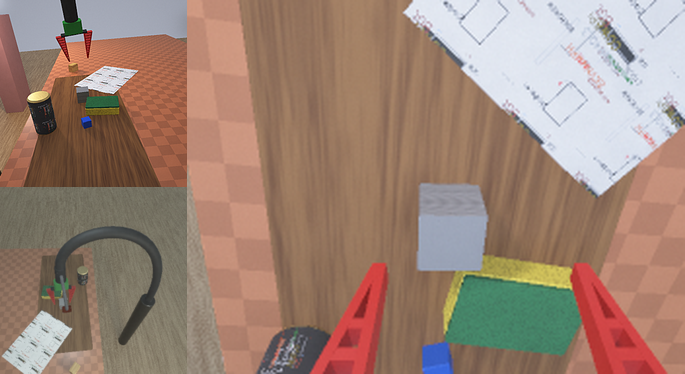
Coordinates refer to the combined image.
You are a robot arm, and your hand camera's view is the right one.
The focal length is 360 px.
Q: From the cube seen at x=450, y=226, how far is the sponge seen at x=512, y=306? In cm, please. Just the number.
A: 10.6
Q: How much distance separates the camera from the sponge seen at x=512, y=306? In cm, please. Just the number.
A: 30.5
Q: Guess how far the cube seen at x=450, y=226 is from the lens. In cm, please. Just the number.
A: 25.0
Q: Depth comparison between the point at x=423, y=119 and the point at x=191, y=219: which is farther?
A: point at x=191, y=219
